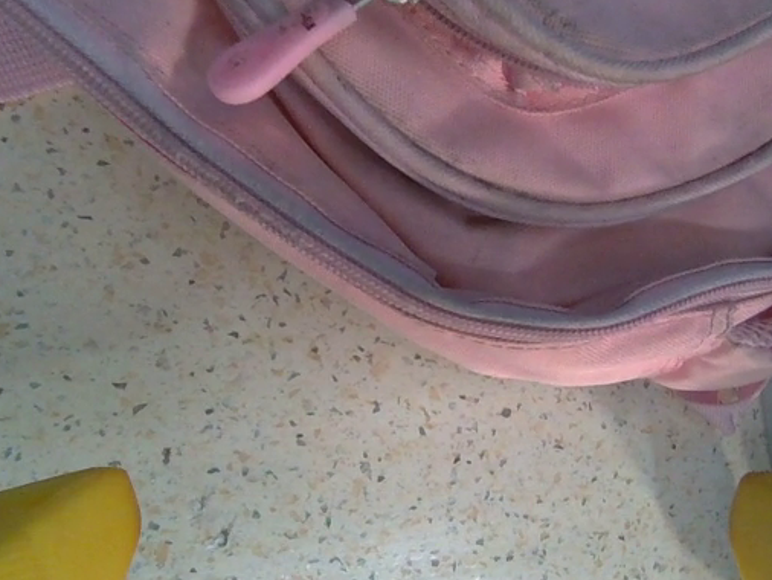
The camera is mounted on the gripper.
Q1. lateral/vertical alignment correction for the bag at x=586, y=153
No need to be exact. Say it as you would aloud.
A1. Right by thirty-six millimetres, up by thirty-seven millimetres

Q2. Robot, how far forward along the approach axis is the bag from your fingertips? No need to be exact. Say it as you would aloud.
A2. Seventy-one millimetres

